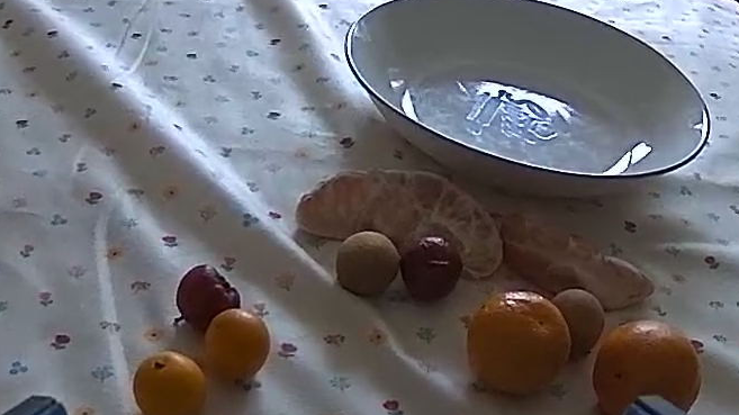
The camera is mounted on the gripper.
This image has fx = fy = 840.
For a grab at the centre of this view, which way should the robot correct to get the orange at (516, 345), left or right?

right

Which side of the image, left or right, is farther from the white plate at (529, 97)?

left

